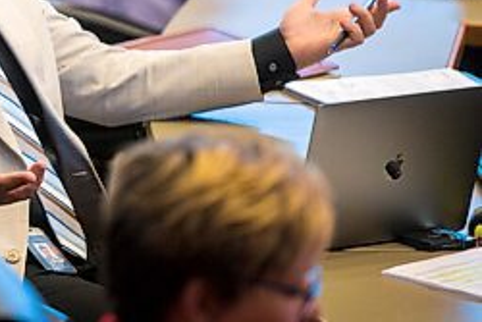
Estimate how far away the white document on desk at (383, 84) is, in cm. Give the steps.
Opposite edges: (291, 94), (481, 79)
Actual size ≈ 23.2 cm
Size in pixels = √((481 - 291)² + (94 - 79)²) = 191 px
Focal length ≈ 3960 px
Depth = focal length · actual size / size in pixels = 3960 · 23.2 / 191 = 481.0 cm
